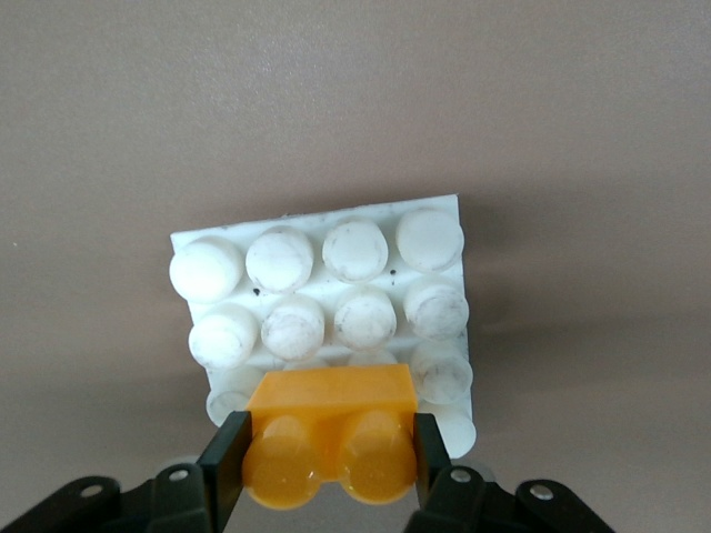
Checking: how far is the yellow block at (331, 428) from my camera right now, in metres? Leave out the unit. 0.155
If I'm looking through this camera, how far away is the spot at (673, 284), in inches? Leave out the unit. 8.4
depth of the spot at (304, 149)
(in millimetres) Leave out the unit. 189
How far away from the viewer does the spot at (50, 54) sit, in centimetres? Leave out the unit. 17.4
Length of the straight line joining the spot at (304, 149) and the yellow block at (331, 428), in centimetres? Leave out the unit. 11.6
